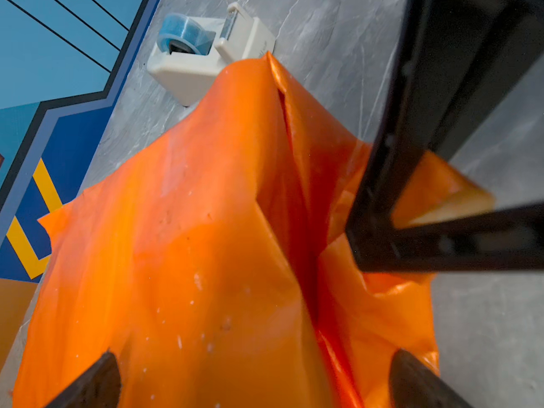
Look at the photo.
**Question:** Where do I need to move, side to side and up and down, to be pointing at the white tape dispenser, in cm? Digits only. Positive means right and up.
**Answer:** (-4.9, 9.6)

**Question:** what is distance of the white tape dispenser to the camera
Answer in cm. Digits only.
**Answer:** 24.0

